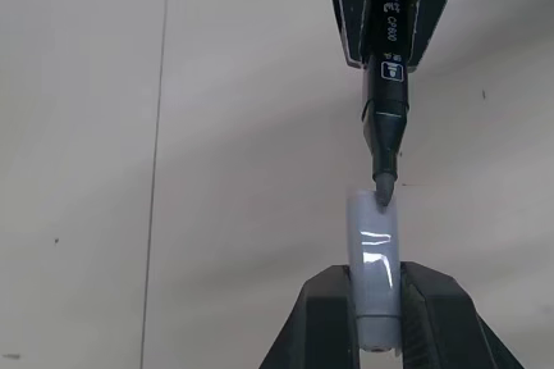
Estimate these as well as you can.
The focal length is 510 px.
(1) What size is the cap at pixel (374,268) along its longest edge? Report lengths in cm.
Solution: 3.1
